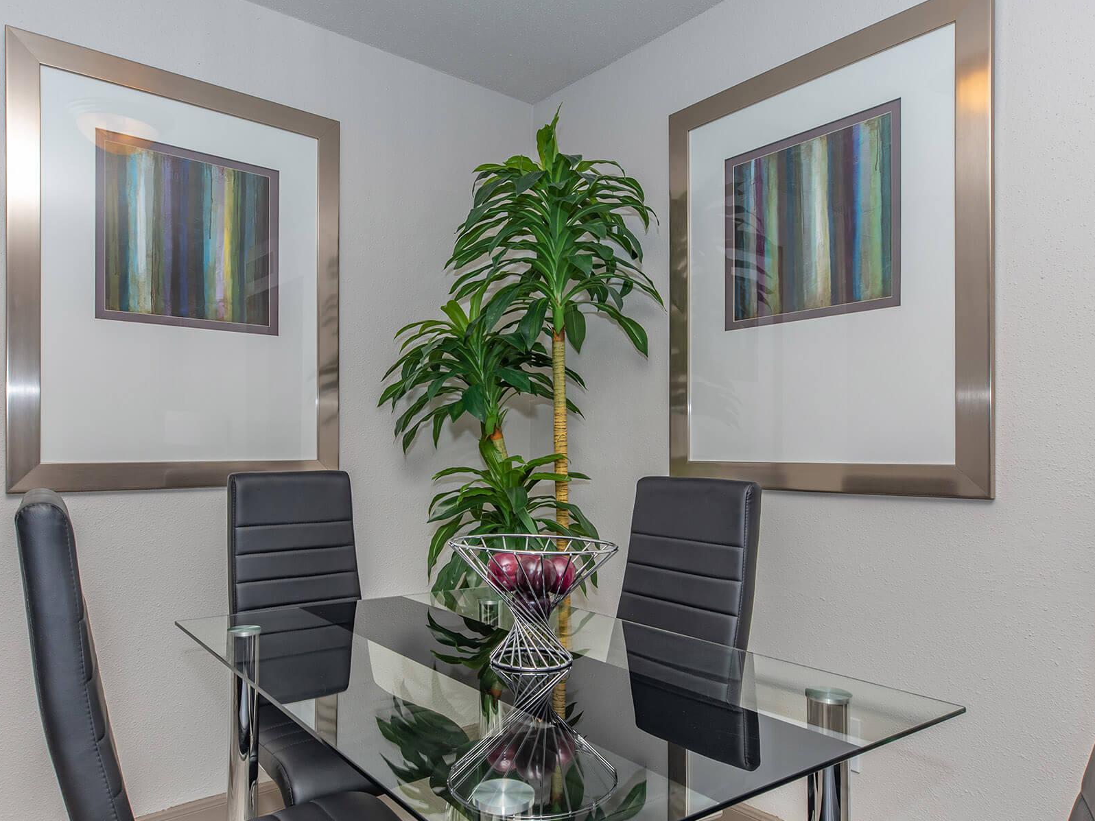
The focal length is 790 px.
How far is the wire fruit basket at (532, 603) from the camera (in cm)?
157.6
